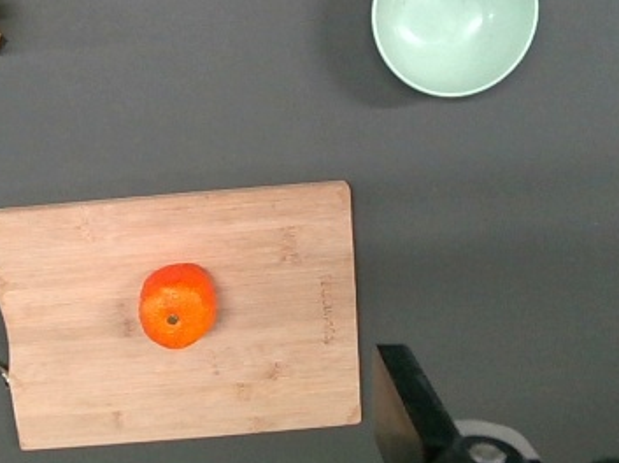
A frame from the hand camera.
### Is the orange at (177, 306) more likely than the cutting board at (276, 367) to fit entirely within the robot hand?
(a) yes
(b) no
a

### Is it a mistake to try to cover the orange at (177, 306) with a cloth cut exactly to the outline of the cutting board at (276, 367)?
(a) yes
(b) no
b

